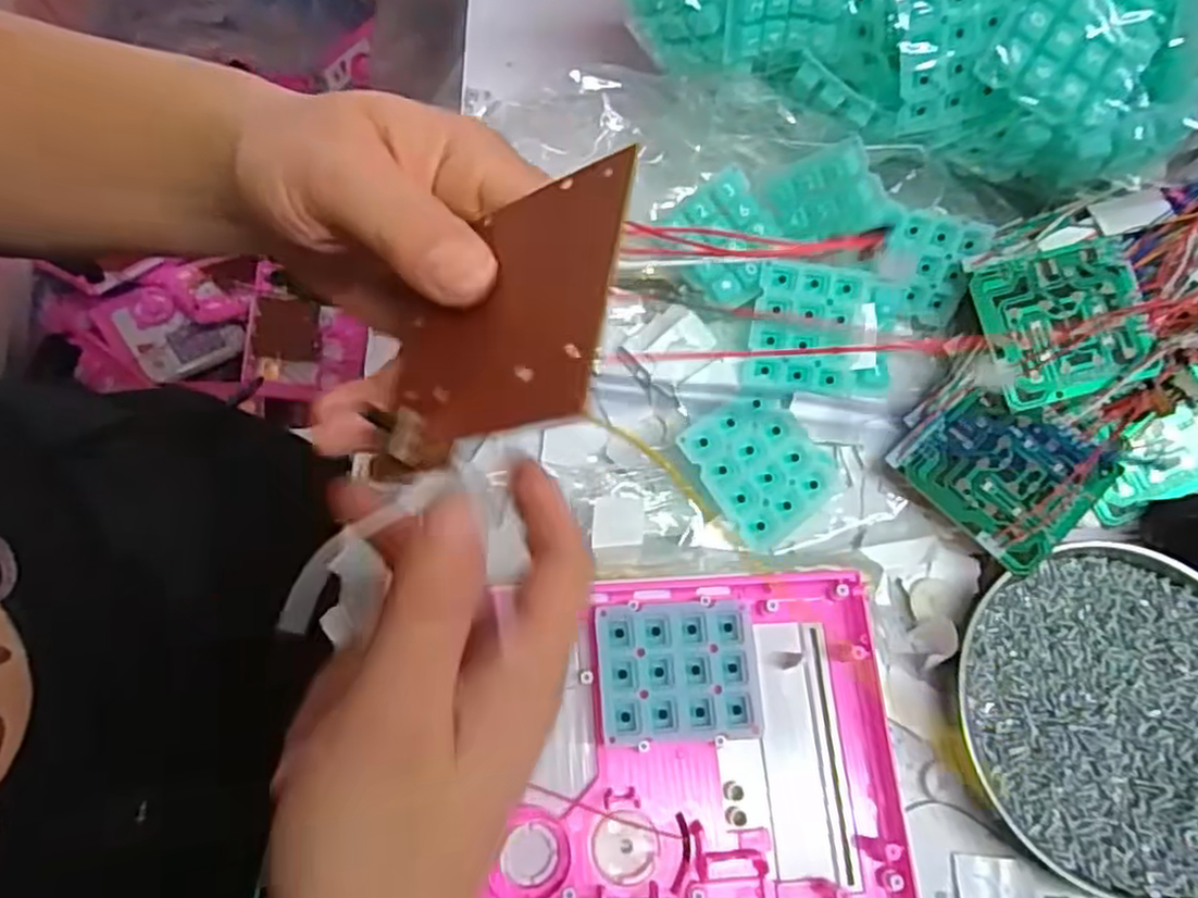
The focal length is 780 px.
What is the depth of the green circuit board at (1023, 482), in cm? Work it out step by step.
Opposite edges: (943, 410), (1075, 526)
Actual span ≈ 7.6 cm
Apparent span = √((1075 − 943)² + (526 − 410)²) = 176 px
Depth = focal length × actual span ÷ apparent span = 780 × 7.6 ÷ 176 = 33.7 cm
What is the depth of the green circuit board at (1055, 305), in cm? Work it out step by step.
Opposite edges: (984, 337), (1140, 291)
Actual span ≈ 7.3 cm
Apparent span = √((1140 − 984)² + (337 − 291)²) = 163 px
Depth = focal length × actual span ÷ apparent span = 780 × 7.3 ÷ 163 = 34.9 cm
